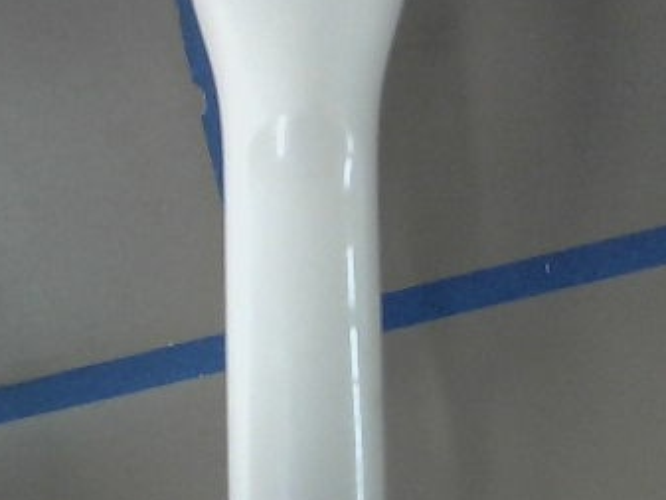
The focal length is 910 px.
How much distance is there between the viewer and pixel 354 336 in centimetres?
13.6

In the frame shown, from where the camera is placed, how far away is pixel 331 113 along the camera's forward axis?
136 mm

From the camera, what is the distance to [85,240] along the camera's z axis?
22.2cm

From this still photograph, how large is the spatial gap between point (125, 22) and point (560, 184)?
0.113 metres

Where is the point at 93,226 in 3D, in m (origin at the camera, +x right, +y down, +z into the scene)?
(-0.059, -0.006, 0.222)

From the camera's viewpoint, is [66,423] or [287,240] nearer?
[287,240]

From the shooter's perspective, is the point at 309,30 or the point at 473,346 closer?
the point at 309,30

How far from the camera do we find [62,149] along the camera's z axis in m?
0.218

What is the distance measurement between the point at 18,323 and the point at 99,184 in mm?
41

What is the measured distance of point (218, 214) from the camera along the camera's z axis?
225 mm

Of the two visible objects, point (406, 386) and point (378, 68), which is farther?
point (406, 386)

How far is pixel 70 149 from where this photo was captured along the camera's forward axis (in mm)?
218

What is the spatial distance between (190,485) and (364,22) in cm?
14.3

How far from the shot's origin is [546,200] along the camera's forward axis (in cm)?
23.4

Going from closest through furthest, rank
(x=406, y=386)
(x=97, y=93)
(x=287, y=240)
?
1. (x=287, y=240)
2. (x=97, y=93)
3. (x=406, y=386)

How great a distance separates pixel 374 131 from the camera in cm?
14.2

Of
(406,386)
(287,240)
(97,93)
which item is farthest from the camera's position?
(406,386)

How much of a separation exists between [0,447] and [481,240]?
0.134 m

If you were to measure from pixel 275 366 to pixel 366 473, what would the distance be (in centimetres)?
2.1

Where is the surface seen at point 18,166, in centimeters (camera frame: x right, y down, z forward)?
(-7.7, -2.0, 21.7)

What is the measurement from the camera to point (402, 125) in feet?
0.741

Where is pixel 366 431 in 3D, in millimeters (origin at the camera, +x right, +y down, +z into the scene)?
(5, 27, 136)

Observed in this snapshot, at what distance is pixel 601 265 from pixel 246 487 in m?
0.134
